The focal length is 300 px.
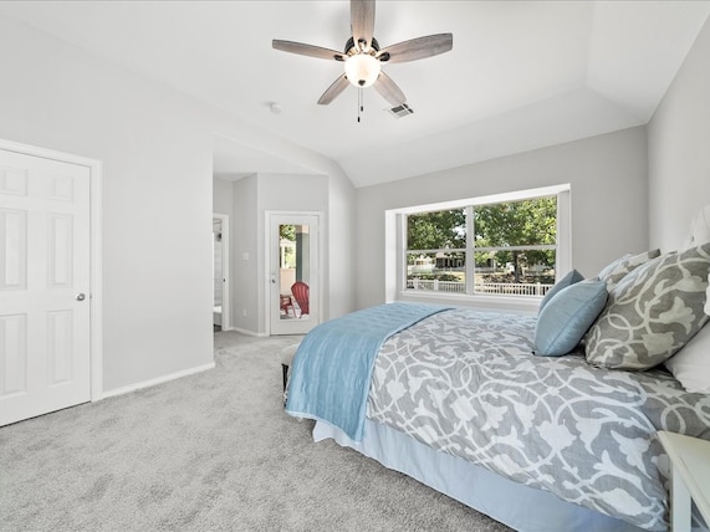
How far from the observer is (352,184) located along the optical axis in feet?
17.3

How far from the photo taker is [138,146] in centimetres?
279

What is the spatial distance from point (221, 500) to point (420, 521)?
923 mm

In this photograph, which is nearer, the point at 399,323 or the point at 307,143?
the point at 399,323

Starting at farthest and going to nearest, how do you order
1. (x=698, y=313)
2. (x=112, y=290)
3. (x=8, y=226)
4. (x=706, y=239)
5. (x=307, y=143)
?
(x=307, y=143)
(x=112, y=290)
(x=8, y=226)
(x=706, y=239)
(x=698, y=313)

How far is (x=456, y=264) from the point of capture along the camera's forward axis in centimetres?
462

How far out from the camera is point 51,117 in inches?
92.3

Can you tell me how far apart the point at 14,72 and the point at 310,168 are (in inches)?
115

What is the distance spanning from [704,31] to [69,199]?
4.33 m

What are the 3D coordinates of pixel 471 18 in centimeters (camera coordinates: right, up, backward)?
(79, 166, -202)

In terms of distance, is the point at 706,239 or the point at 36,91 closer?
the point at 706,239

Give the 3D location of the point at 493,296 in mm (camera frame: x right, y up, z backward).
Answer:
(1933, -424, -4204)

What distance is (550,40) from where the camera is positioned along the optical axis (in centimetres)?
218

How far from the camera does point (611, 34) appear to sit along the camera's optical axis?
1.98 m

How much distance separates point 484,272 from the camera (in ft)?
14.3

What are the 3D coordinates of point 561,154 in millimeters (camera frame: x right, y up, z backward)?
(2336, 1258, -3388)

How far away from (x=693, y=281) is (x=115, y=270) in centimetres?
362

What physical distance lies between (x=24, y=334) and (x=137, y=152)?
1680 mm

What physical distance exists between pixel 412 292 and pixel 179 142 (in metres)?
3.65

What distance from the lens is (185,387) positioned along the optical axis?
277cm

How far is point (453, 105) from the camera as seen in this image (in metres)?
3.12

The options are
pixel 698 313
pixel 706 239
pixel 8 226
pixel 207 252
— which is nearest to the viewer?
pixel 698 313

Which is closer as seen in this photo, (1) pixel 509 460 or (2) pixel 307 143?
(1) pixel 509 460
